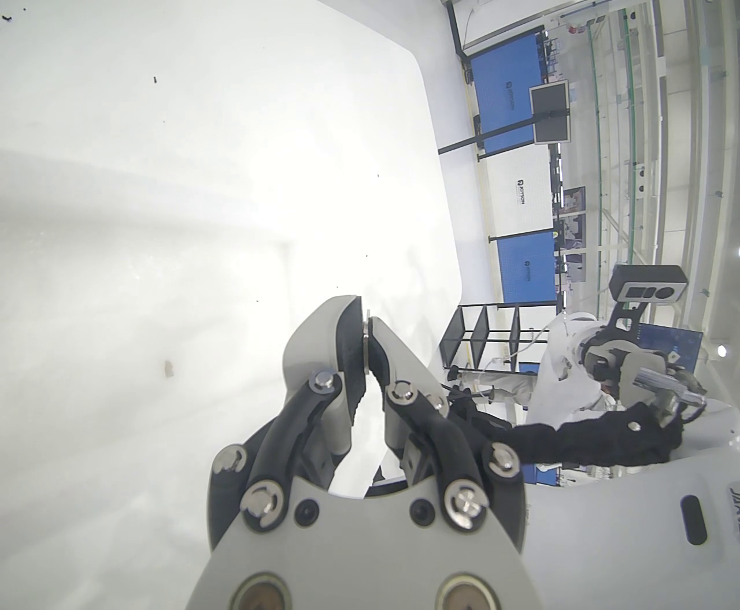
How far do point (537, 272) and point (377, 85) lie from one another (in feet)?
13.699

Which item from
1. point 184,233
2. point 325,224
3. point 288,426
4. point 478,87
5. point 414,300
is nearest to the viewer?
point 288,426

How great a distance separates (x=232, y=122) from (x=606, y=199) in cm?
646.8

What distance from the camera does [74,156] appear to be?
0.474 feet

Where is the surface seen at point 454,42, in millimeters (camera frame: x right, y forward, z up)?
(1142, 3335, 3546)

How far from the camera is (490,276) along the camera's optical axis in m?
4.201

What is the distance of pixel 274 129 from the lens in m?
0.266

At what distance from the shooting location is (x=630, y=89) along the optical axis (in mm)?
3846

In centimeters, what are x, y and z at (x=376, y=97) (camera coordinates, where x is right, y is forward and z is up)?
(1.7, 43.7, 35.8)

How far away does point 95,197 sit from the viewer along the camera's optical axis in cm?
15.3

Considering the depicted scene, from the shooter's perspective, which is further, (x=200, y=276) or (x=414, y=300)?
(x=414, y=300)

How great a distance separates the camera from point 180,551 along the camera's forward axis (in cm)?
18.5

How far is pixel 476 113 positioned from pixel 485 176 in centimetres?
81.5

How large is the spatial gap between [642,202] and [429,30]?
441.3cm

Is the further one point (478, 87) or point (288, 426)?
point (478, 87)

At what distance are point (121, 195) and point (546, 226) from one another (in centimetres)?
456.1

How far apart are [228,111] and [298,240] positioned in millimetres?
124

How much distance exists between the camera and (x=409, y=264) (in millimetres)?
519

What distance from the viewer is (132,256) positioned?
0.169 metres

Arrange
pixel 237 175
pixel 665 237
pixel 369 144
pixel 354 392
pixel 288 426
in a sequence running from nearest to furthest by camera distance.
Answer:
pixel 288 426
pixel 354 392
pixel 237 175
pixel 369 144
pixel 665 237

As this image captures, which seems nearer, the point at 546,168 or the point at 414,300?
the point at 414,300

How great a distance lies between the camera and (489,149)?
3763mm

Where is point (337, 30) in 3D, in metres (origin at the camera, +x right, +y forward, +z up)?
(-0.038, 0.356, 0.395)
